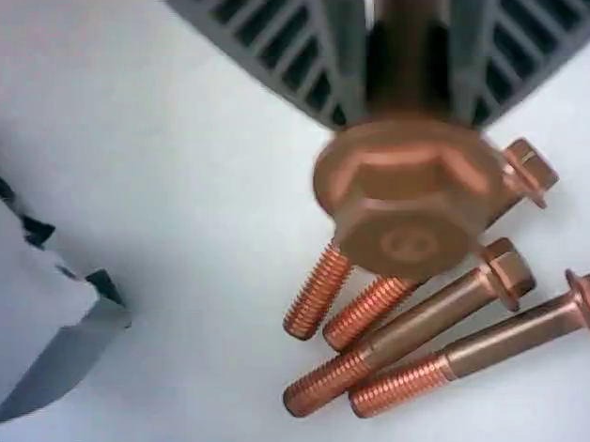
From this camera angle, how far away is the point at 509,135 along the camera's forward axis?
0.25 meters

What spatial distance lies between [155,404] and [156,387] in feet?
0.03

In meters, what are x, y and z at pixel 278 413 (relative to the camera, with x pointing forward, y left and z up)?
(0.248, 0.010, -0.111)

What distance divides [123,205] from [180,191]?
0.03m

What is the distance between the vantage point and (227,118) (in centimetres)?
23.2

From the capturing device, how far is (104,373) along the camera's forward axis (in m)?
0.23

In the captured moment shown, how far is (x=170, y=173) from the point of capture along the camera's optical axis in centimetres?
23.1

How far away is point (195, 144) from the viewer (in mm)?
231

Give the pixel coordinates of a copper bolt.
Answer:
(405, 197)

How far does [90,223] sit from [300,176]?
0.12 metres

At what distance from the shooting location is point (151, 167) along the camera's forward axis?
0.751ft

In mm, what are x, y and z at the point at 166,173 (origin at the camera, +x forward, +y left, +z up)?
(230, 70, 26)

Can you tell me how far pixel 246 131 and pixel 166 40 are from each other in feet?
0.21

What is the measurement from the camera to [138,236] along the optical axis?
0.757ft

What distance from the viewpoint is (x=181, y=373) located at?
0.24 m
